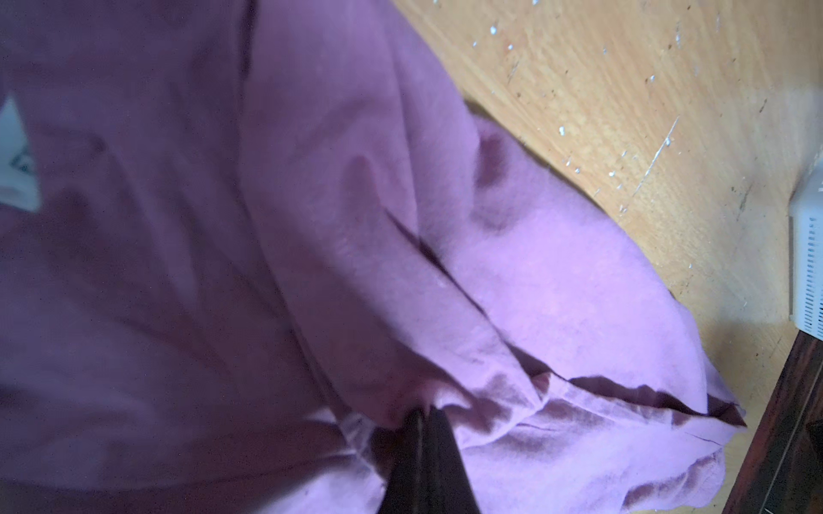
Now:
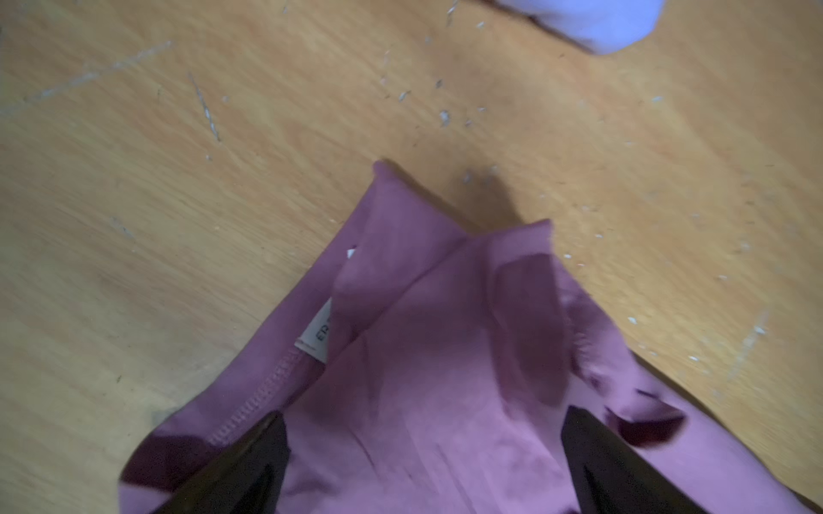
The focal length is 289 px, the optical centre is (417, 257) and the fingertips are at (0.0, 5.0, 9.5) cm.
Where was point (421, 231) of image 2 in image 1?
out of view
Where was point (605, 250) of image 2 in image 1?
[541, 26]
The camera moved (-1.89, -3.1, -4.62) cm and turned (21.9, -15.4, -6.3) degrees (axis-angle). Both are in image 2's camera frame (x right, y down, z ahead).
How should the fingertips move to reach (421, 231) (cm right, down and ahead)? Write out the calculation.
Same point in image 1: out of view, so can't triangulate
Depth by eye ~ 14.0 cm
Right of the camera = (x - centre x) * depth / focal length = (421 - 417) * 14.0 / 289 = 0.2 cm
Down from the camera = (y - centre y) * depth / focal length = (231 - 257) * 14.0 / 289 = -1.3 cm
Offset = (right, down, depth) - fingertips = (0.2, -1.3, 14.0) - (0.0, 5.0, 9.5) = (0.2, -6.3, 4.5) cm
Would the fingertips close on that exact spot? no
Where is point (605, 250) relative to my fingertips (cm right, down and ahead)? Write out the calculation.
Same point in image 1: (541, 26)
Lens distortion: small, but non-square pixels can throw off triangulation
Depth by eye ~ 17.3 cm
Right of the camera = (x - centre x) * depth / focal length = (605 - 417) * 17.3 / 289 = 11.3 cm
Down from the camera = (y - centre y) * depth / focal length = (250 - 257) * 17.3 / 289 = -0.4 cm
Offset = (right, down, depth) - fingertips = (11.3, -0.4, 17.3) - (0.0, 5.0, 9.5) = (11.3, -5.4, 7.8) cm
Would the fingertips close on that exact spot? no
